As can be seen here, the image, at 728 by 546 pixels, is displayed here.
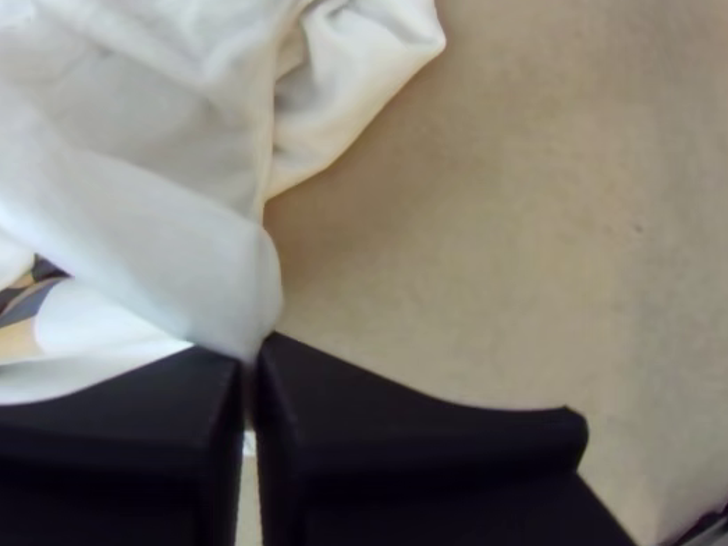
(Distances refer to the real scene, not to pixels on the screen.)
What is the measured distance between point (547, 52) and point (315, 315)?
14.3cm

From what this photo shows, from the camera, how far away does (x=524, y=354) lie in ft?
0.62

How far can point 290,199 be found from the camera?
188 millimetres

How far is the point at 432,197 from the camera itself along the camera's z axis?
0.18 meters

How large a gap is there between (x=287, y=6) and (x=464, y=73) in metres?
0.07

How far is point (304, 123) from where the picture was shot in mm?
160

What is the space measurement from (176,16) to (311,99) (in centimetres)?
5.9

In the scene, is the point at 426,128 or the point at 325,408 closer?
the point at 325,408

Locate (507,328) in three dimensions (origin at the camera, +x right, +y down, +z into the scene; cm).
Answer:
(5.9, 2.3, 18.9)

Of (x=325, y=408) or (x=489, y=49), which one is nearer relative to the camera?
(x=325, y=408)

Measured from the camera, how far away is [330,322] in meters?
0.20

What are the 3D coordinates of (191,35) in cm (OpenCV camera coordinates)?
(-5.9, -8.4, 14.6)

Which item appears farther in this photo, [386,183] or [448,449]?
[386,183]

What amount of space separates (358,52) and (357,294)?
0.09 m

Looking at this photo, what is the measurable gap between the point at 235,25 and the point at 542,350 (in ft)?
0.57

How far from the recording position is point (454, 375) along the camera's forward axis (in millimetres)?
195

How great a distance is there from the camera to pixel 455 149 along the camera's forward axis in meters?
0.18

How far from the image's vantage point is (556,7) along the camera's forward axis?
162mm

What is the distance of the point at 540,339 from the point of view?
0.19 metres

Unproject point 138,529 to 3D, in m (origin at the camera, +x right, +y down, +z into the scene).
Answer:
(-0.018, 0.023, 0.034)

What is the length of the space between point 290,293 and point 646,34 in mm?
191
